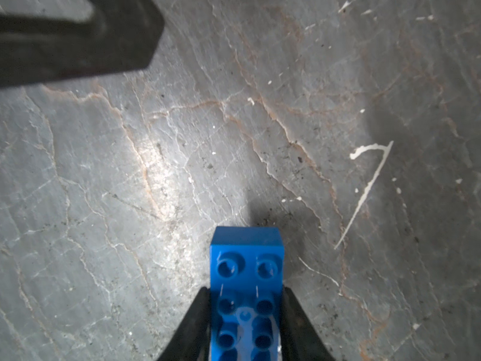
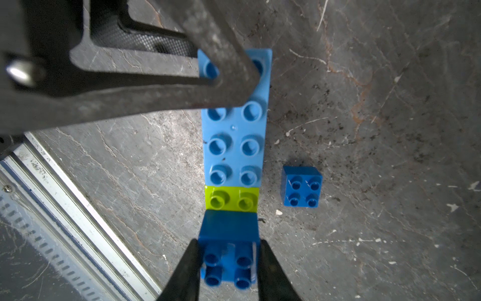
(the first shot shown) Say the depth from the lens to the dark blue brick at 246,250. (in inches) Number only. 3.4
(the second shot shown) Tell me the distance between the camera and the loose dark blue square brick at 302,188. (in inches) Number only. 6.1
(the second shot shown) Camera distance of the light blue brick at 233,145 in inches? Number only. 3.5
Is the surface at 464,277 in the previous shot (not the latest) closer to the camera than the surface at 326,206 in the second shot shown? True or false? True
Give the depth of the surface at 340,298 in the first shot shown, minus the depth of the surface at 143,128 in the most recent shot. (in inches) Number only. -1.6
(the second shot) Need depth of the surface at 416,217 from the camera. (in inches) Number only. 6.9
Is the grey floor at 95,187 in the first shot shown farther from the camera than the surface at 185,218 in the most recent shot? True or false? False
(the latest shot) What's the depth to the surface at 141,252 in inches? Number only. 8.9
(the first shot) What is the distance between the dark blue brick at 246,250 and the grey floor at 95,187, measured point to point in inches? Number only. 4.4
